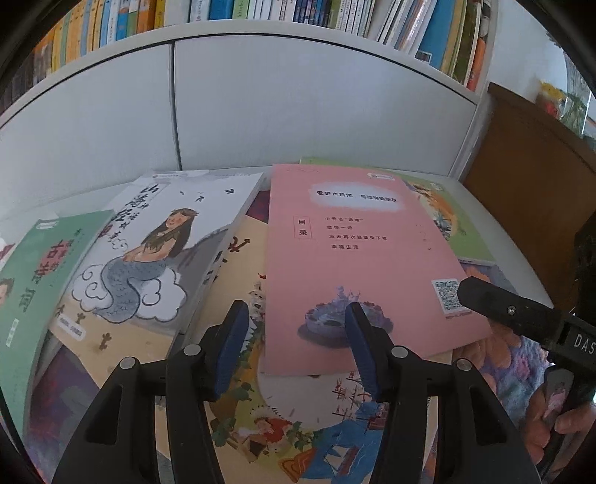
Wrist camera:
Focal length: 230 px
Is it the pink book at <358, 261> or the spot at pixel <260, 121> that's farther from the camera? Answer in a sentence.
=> Between the pink book at <358, 261> and the spot at pixel <260, 121>, the greater distance from the camera belongs to the spot at pixel <260, 121>.
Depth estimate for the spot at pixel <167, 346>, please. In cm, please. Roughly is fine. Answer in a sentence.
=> Measured from the camera, the spot at pixel <167, 346> is 9 centimeters away.
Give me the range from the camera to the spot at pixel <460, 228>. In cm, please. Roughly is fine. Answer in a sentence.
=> The range from the camera to the spot at pixel <460, 228> is 21 centimeters.
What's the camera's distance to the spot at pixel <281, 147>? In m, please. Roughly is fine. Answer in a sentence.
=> The spot at pixel <281, 147> is at a depth of 0.27 meters.
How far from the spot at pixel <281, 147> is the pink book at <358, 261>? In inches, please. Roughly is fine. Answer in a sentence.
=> In the real scene, the pink book at <358, 261> and the spot at pixel <281, 147> are separated by 7 inches, point to point.
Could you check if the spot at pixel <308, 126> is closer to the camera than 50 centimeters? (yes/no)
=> yes
